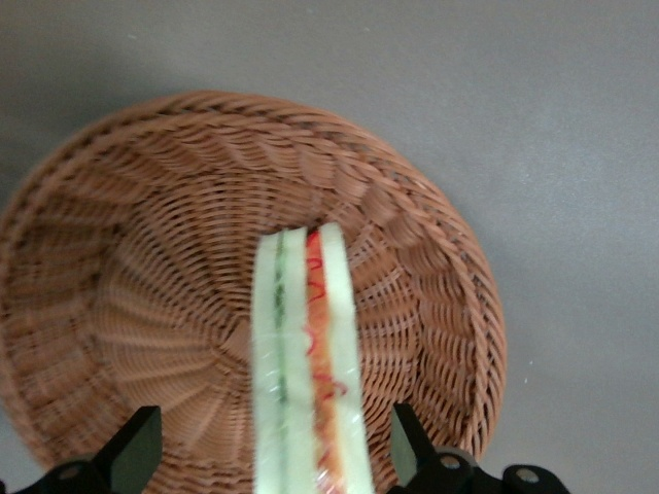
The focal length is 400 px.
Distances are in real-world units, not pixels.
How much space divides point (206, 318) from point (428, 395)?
14.3 cm

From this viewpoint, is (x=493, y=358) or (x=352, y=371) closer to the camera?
(x=352, y=371)

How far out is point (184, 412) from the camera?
26.8 cm

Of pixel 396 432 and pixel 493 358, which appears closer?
pixel 396 432

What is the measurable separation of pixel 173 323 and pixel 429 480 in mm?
199

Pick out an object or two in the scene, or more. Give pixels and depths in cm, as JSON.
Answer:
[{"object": "round orange-brown wicker basket", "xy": [153, 257], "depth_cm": 24.0}, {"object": "sandwich", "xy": [305, 350], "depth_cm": 17.7}]

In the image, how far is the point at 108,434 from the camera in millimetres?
264

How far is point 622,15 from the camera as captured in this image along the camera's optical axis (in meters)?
0.205

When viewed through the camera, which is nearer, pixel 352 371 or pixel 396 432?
pixel 396 432

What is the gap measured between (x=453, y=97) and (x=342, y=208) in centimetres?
8.7

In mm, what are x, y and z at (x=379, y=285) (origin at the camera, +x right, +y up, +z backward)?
(27, -19, -231)

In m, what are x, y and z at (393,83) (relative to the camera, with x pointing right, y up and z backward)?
(0.034, 0.093, -0.220)

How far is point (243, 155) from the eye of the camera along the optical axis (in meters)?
0.208

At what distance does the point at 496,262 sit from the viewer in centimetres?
24.1

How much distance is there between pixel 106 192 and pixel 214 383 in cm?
13.4

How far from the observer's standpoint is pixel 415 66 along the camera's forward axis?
0.711 ft

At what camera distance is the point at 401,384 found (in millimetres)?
247

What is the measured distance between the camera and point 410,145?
227 millimetres
